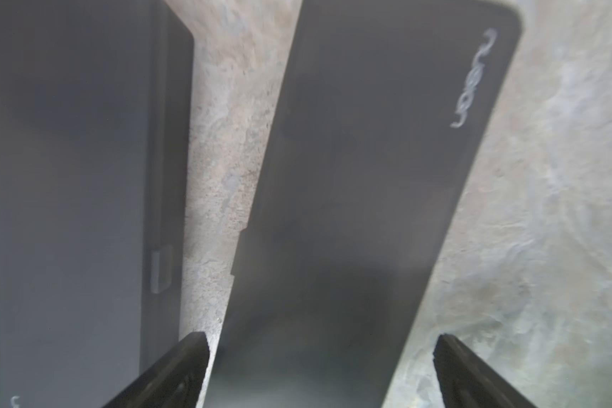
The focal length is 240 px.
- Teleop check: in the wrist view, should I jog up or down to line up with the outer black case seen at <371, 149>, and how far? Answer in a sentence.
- In the tool frame, the up-or-down offset from the tool line to the outer black case seen at <371, 149> is 2.4 inches up.
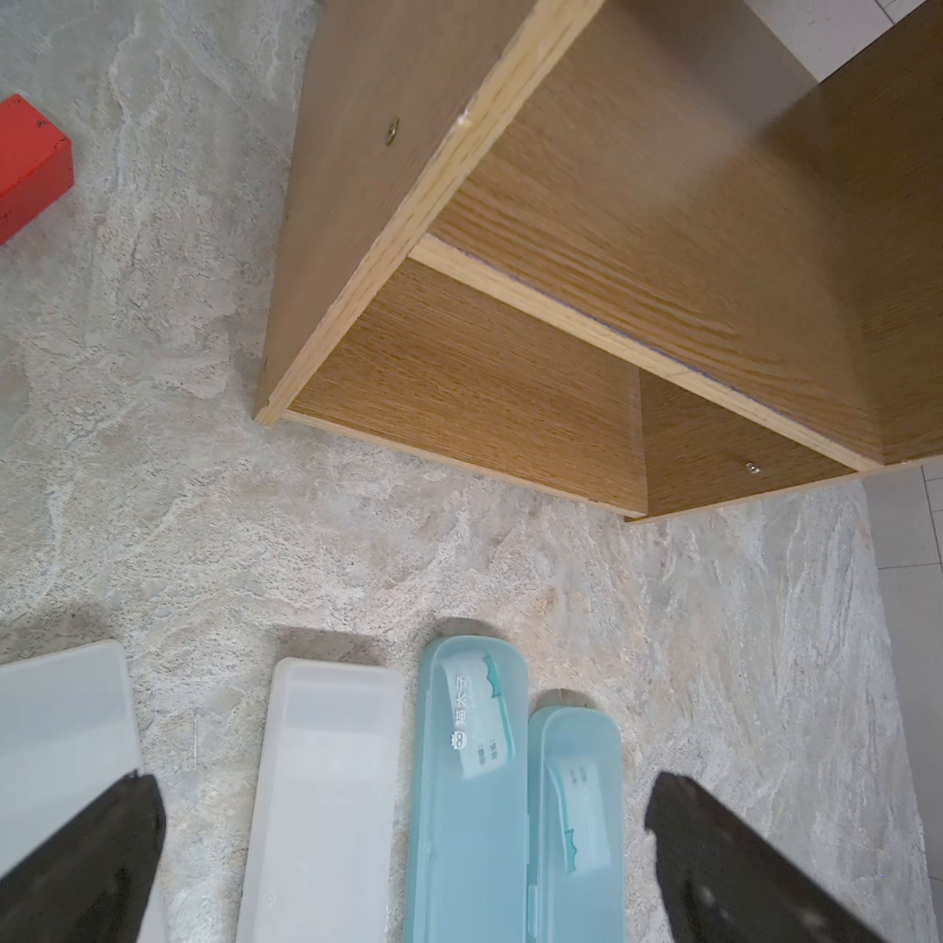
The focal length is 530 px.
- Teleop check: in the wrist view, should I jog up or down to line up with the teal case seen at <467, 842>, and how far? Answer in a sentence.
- In the tool frame, the up-or-down offset from the tool line to the teal case seen at <467, 842> is 8.3 inches down.
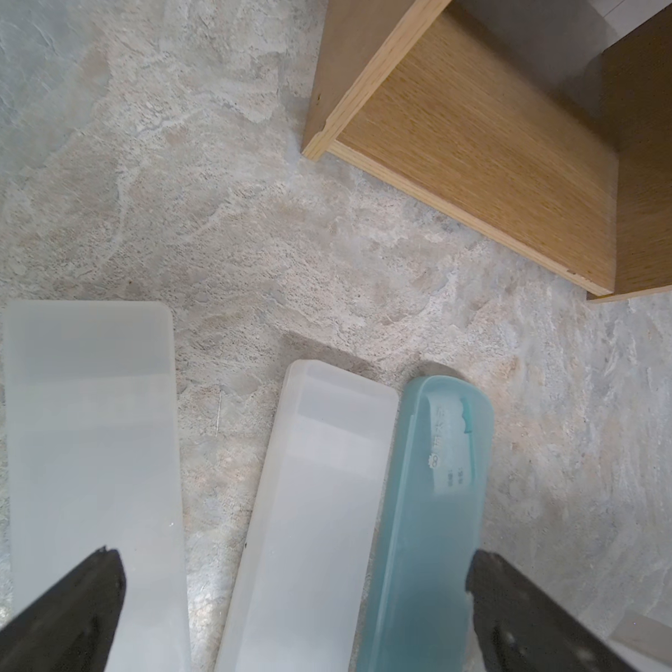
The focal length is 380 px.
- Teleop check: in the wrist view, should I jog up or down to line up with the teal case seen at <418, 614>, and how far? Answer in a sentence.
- In the tool frame, the up-or-down offset from the tool line to the teal case seen at <418, 614> is 6.2 inches down.
